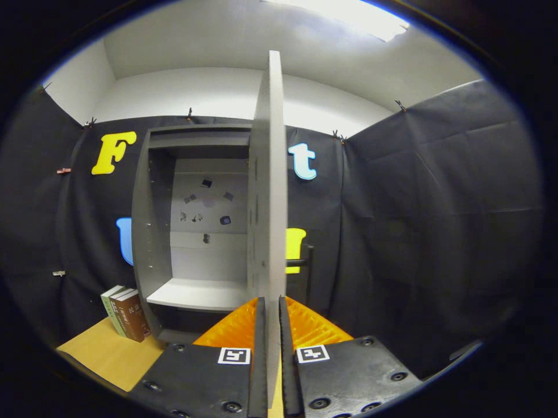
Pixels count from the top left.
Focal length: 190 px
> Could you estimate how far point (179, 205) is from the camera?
~27.9 inches.
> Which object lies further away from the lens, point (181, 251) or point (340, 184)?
Point (340, 184).
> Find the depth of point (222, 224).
~29.2 inches.
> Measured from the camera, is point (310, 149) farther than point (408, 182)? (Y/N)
Y.
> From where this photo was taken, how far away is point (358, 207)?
~42.3 inches.
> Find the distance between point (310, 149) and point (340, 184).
~12.7 inches.
